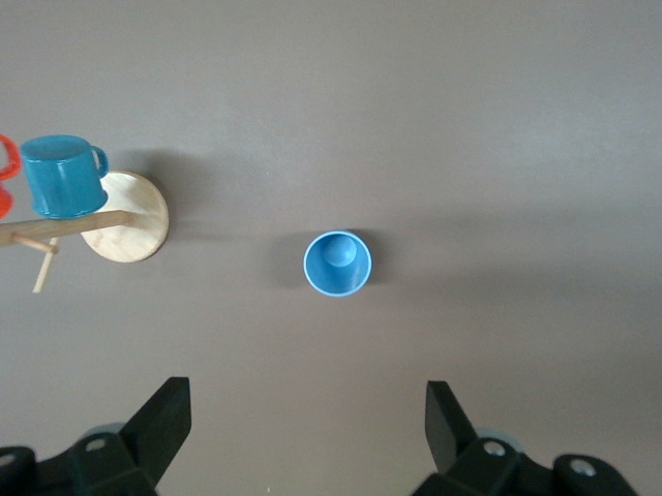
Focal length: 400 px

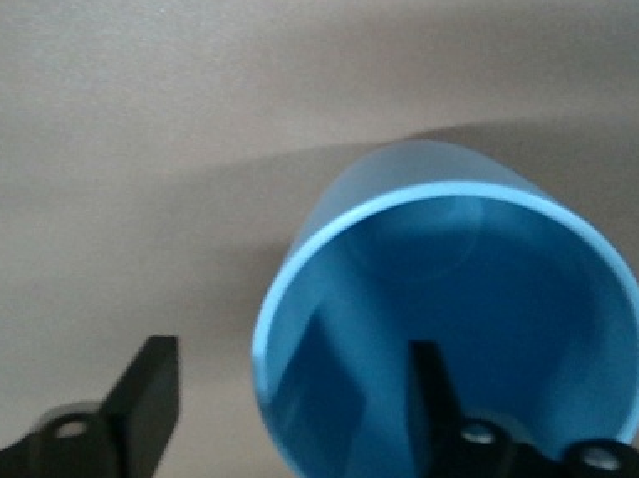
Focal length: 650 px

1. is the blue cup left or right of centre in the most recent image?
Right
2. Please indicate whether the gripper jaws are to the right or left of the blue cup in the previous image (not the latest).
Right
